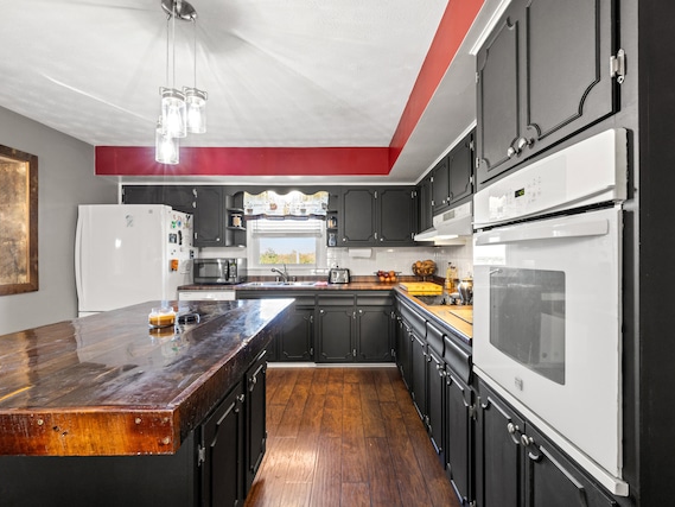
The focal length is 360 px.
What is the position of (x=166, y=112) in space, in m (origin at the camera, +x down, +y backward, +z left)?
(-0.71, -1.83, 0.86)

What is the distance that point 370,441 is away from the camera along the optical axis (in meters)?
2.49

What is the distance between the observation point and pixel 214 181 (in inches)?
171

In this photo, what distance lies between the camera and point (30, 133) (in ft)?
10.8

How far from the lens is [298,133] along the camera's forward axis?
11.7ft

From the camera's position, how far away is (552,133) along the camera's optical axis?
998 millimetres

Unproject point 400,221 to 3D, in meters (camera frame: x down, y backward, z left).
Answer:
(-0.40, -4.44, -0.80)

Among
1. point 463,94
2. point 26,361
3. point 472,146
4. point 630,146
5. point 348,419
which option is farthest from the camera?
point 348,419

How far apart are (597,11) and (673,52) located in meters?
0.20

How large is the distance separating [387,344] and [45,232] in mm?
3597

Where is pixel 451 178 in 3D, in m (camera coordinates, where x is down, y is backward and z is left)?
(-0.61, -2.89, -0.94)

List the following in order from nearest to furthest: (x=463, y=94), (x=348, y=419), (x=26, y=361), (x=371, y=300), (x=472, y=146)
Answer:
(x=26, y=361)
(x=463, y=94)
(x=472, y=146)
(x=348, y=419)
(x=371, y=300)

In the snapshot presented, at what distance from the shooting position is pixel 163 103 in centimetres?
183

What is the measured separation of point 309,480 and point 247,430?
67 cm

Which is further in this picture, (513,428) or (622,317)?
(513,428)

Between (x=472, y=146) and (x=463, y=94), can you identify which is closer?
(x=463, y=94)

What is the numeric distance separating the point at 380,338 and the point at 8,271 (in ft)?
11.6

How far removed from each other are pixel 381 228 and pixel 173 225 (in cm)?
239

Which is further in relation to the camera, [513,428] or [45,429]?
[513,428]

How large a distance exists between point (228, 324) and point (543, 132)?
4.99ft

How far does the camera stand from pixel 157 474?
1127 mm

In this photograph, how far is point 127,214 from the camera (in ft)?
12.3

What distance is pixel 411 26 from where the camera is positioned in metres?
1.87
